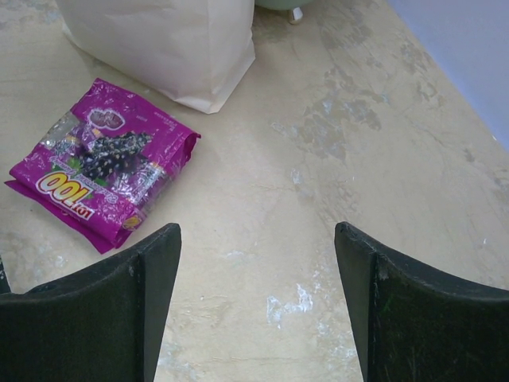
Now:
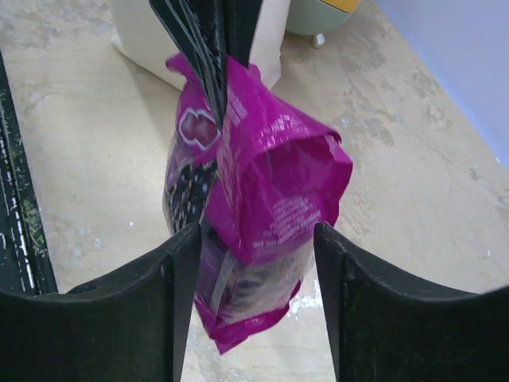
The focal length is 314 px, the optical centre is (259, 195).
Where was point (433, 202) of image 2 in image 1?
[424, 189]
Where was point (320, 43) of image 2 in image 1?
[297, 18]
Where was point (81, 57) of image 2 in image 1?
[30, 51]
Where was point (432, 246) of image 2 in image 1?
[424, 238]
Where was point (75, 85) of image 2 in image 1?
[25, 84]
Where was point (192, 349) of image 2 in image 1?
[168, 368]
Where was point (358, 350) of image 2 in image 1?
on the gripper
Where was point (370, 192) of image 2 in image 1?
[356, 184]
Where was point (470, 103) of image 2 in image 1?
[464, 76]
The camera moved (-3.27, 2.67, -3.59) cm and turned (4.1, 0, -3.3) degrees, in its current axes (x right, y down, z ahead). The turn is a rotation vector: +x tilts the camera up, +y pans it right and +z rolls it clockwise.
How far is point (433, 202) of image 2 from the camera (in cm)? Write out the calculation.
In image 1: (424, 189)
Lens distortion: small
With the camera's turn undone = (424, 189) rotated by (-4.1, 0, 3.3) degrees = (424, 221)
Shift in y = 221 − 202 = 19 px
Pixels from centre = 221 − 195 = 26 px
Depth = (focal length × move down − pixels from centre × move ahead) / shift = (314 × 2.67 − 26 × (-3.59)) / 19 = (838.38 − (-93.34)) / 19 = 931.72 / 19 = 49.0 cm
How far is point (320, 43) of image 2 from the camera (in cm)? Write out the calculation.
In image 1: (297, 18)
Lens distortion: small
With the camera's turn undone = (297, 18) rotated by (-4.1, 0, 3.3) degrees = (305, 49)
Shift in x = 305 − 320 = -15 px
Pixels from centre = 305 − 259 = 46 px
Depth = (focal length × move right − pixels from centre × move ahead) / shift = (314 × (-3.27) − 46 × (-3.59)) / (-15) = (-1026.78 − (-165.14)) / (-15) = -861.64 / (-15) = 57.4 cm
